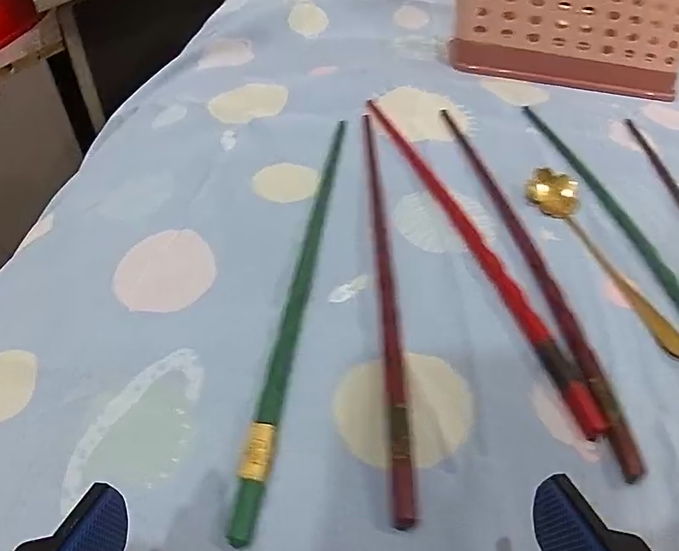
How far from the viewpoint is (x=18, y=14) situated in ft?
1.965

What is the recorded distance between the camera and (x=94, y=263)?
0.223 m

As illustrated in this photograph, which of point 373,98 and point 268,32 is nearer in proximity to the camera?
point 373,98

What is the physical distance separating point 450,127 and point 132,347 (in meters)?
0.213

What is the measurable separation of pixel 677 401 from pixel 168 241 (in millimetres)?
224

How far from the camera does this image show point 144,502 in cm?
14.4

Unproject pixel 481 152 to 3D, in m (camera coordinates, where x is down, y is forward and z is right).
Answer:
(-0.069, 0.279, 0.078)

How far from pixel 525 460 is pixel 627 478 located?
0.037 meters

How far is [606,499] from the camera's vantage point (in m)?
0.141

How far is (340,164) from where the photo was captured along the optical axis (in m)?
0.271

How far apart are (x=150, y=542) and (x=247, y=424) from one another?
0.050 meters

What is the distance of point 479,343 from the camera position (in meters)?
0.188

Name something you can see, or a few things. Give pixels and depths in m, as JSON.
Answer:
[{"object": "spotted blue tablecloth", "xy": [172, 427], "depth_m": 0.164}, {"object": "gold spoon", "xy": [603, 265], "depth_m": 0.217}, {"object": "pink perforated utensil holder", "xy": [569, 4], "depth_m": 0.306}]

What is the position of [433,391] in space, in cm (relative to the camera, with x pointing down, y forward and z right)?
(3.9, 17.3, 3.2)

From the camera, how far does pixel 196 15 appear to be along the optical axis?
2.055ft

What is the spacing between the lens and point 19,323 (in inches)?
7.86

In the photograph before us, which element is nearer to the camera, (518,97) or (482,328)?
(482,328)

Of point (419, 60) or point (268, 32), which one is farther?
point (268, 32)
